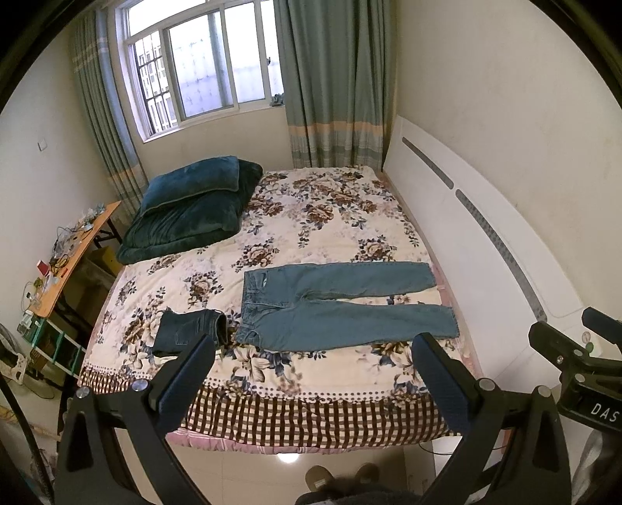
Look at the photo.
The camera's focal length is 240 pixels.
I'm wondering how far the floral quilt at [330, 218] is from the spot at [404, 231]. (in inches)
15.9 inches
Please tell me the depth of the jeans at [342, 303] as seen from the camera. (in inches)
35.9 inches
Along the viewing direction, how far away is the floral quilt at [330, 218]? (in inches)
50.2 inches
Of the two, the bed at [311, 240] and the spot at [356, 397], which one is farther back?
The bed at [311, 240]
Compute the norm of the vector from the jeans at [342, 303] to the white headboard at [486, 233]. (in inches)
25.0 inches
Looking at this photo, what's the depth of the white headboard at [486, 233]? (in inches)
28.5 inches
